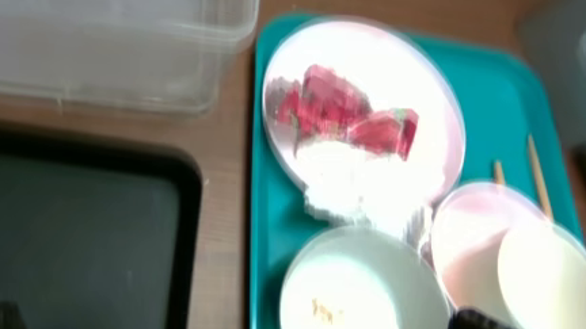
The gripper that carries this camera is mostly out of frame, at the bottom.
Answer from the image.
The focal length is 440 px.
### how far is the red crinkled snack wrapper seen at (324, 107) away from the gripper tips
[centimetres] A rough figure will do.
27 centimetres

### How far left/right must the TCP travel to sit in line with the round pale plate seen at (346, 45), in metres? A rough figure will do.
0.10 metres right

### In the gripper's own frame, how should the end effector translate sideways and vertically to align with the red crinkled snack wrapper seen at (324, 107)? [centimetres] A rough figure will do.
7 centimetres right, 4 centimetres down

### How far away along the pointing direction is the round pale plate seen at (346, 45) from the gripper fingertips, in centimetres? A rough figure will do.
35 centimetres

